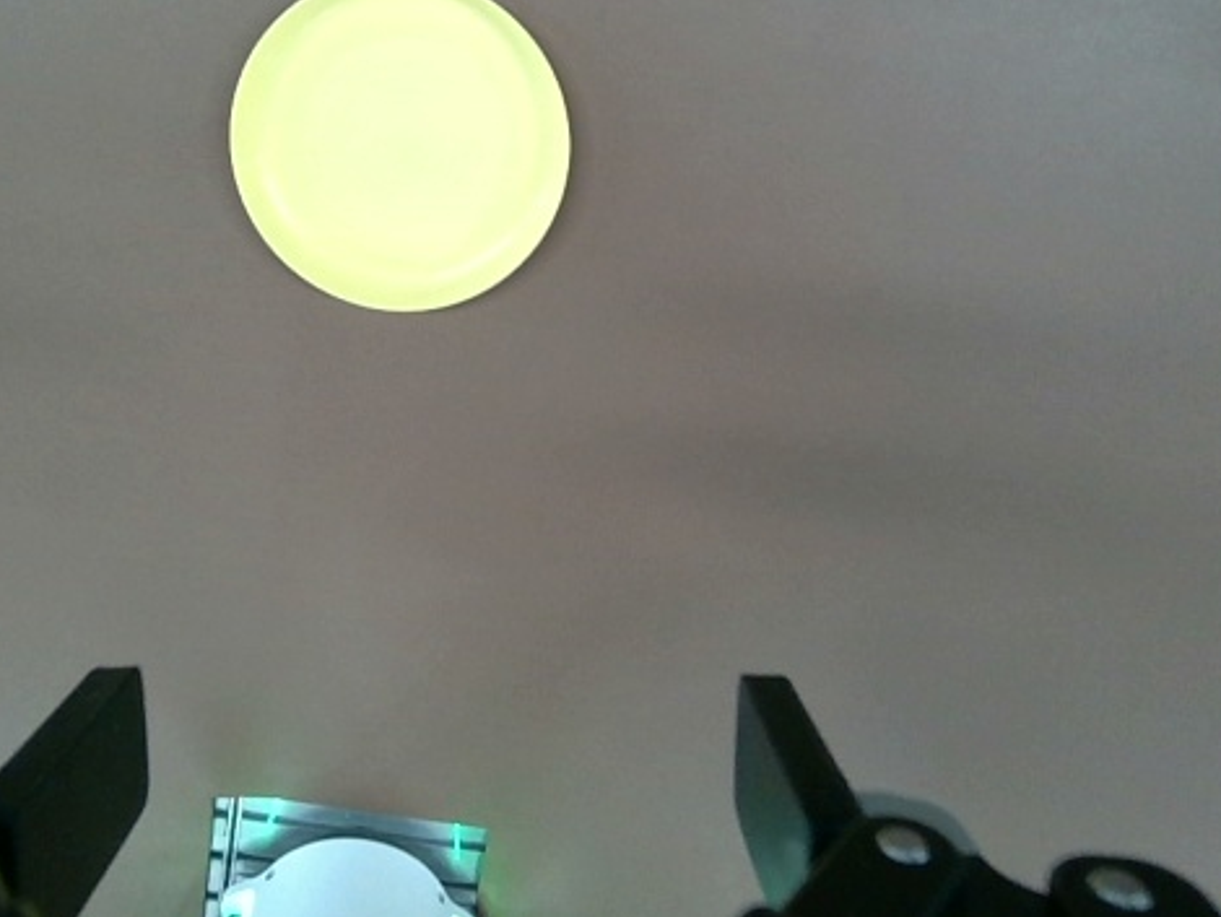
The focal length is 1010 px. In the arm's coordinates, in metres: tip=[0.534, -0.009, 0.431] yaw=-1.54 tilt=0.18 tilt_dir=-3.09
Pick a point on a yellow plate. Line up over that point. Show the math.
Yellow plate: pixel (398, 123)
Where the gripper would land: (486, 220)
Offset right in the image: about -0.048 m
Offset up in the image: about 0.056 m
Image right, in the arm's axes = (cos(yaw), sin(yaw)) = (cos(-1.54), sin(-1.54)) = (0.031, -1.000)
Image up, in the arm's axes = (-sin(yaw), cos(yaw)) = (1.000, 0.031)
Move = offset right * image right + offset up * image up = -0.048 * (0.031, -1.000) + 0.056 * (1.000, 0.031) = (0.055, 0.050) m
New position = tip + move = (0.534, -0.009) + (0.055, 0.050) = (0.589, 0.041) m
Distance to move = sqrt(0.055^2 + 0.050^2) = 0.074 m
Already lined up (within 0.02 m)? 0.074 >= 0.02, so no
